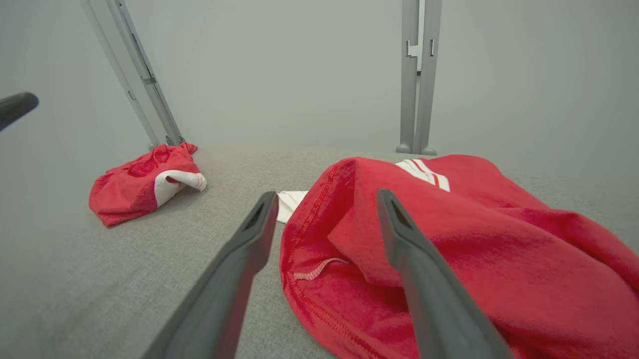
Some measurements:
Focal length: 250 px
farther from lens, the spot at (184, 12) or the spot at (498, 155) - the spot at (184, 12)
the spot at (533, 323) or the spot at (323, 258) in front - the spot at (533, 323)
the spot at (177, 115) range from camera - 107.1 centimeters
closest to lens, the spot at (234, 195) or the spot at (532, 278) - the spot at (532, 278)
